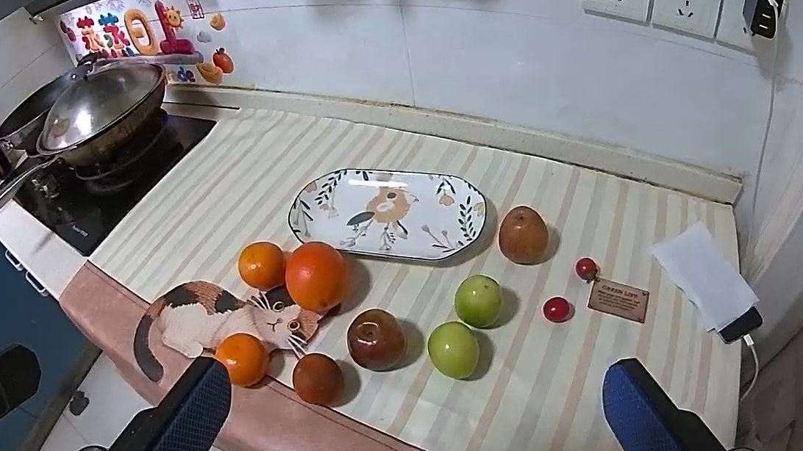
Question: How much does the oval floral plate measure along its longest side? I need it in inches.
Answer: 11.0 inches

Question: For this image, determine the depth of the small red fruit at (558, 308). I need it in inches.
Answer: 19.7 inches

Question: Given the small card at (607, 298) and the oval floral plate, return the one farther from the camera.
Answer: the oval floral plate

